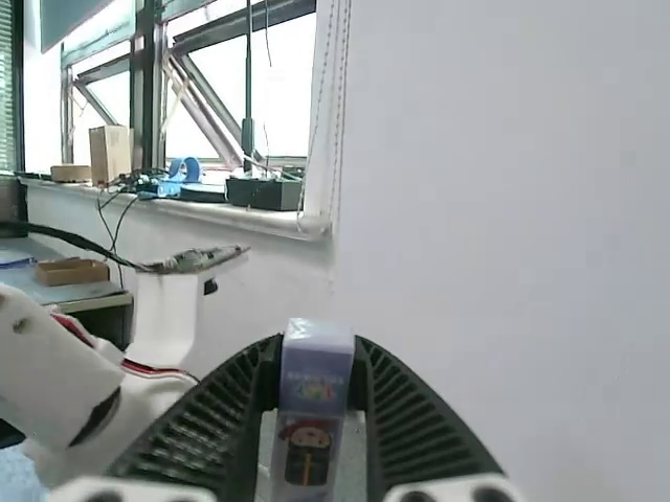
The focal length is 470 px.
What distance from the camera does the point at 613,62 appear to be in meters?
0.405

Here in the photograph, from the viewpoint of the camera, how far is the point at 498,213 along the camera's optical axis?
18.96 inches

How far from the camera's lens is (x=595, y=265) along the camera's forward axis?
16.68 inches

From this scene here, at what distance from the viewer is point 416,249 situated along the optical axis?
55.5cm

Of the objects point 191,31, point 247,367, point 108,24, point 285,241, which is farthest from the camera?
point 108,24

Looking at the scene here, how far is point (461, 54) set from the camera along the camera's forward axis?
0.500 metres

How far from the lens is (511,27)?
46.2 cm

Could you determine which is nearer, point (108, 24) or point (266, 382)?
point (266, 382)

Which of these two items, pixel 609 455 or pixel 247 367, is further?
pixel 609 455

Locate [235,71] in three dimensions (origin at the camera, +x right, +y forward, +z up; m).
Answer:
(-0.251, 1.084, 0.413)

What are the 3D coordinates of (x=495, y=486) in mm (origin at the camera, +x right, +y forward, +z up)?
(24, 77, -38)

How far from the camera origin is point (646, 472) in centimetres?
40.2

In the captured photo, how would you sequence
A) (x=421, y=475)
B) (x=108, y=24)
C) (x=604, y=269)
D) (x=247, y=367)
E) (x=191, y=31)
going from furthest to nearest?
(x=108, y=24) > (x=191, y=31) > (x=604, y=269) > (x=247, y=367) > (x=421, y=475)

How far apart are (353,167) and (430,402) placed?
0.532 meters

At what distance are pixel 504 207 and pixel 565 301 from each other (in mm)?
108

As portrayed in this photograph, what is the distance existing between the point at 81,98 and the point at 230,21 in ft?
2.917

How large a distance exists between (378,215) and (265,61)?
0.538 m

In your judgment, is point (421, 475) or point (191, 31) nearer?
point (421, 475)

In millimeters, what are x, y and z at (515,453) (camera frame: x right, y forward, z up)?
(174, 483, -205)

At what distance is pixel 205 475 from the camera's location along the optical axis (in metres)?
0.078

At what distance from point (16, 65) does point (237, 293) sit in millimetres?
1578

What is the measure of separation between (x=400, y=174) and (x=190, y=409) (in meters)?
0.494

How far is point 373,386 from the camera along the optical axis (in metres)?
0.105
